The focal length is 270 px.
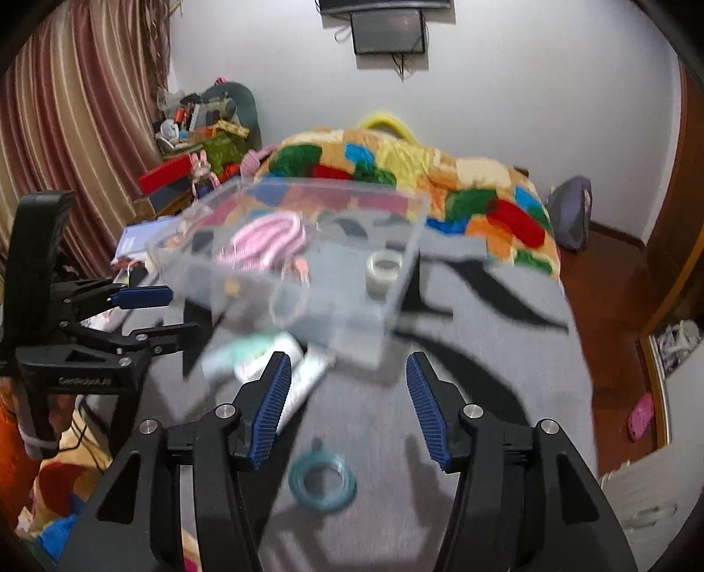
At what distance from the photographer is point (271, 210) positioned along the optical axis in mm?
336

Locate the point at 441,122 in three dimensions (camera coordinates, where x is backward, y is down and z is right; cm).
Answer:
(-132.2, -101.1, 57.1)

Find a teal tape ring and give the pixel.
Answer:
[322, 482]

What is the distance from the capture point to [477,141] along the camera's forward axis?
132.4cm

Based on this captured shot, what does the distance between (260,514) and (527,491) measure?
15.6 cm

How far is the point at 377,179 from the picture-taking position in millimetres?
753

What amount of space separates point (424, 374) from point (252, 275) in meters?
0.132

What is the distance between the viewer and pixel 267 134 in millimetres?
1650

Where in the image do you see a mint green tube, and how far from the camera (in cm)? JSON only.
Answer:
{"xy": [233, 352], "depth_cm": 20.5}

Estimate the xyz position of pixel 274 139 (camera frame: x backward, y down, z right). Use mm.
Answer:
(-1670, -1082, -502)

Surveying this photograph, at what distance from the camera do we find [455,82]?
1.107 meters

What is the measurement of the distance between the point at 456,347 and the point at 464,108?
1610 millimetres

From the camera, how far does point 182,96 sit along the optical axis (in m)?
1.379

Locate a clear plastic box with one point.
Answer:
[396,304]

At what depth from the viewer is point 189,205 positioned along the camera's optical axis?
1.157 metres

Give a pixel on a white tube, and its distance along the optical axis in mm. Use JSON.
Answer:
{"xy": [304, 379], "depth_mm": 188}

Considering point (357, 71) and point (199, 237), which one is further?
point (357, 71)

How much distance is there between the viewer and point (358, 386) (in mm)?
192

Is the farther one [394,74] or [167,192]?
[394,74]

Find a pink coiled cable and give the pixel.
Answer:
[269,242]

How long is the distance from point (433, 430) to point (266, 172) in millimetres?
836

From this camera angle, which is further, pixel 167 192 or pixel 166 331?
pixel 167 192

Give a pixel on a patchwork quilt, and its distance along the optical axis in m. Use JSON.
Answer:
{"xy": [440, 185], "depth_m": 0.724}
